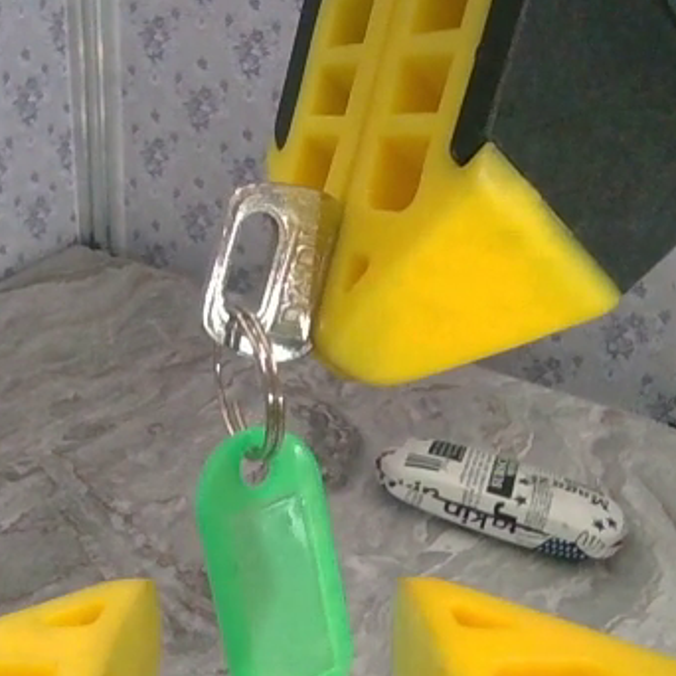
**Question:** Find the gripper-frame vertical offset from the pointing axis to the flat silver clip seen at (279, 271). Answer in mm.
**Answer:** up: 33 mm

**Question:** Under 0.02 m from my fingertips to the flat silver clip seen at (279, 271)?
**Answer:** nope

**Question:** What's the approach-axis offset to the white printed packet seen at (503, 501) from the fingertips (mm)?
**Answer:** 331 mm

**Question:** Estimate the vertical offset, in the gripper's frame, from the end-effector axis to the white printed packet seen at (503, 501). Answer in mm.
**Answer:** down: 240 mm

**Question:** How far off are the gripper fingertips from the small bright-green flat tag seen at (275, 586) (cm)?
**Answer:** 1.8 cm

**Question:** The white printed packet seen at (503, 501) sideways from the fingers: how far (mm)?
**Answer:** right: 147 mm

